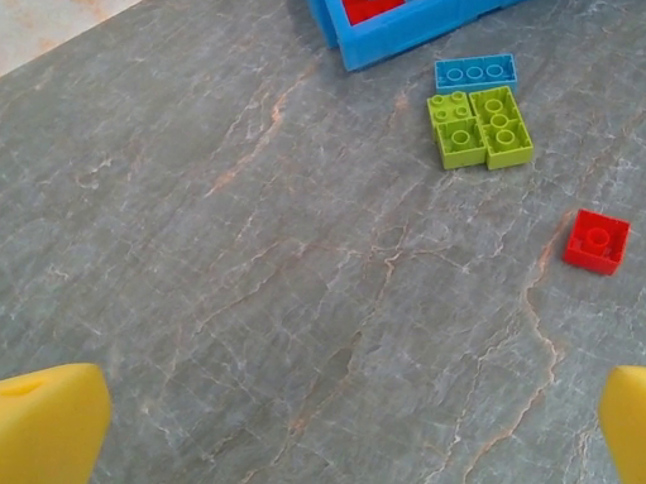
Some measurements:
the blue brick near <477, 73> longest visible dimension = 6.5 cm
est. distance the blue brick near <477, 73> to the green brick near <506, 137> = 6.9 cm
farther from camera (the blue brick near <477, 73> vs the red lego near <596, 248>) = the blue brick
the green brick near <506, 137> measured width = 3.1 cm
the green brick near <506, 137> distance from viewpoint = 37.5 cm
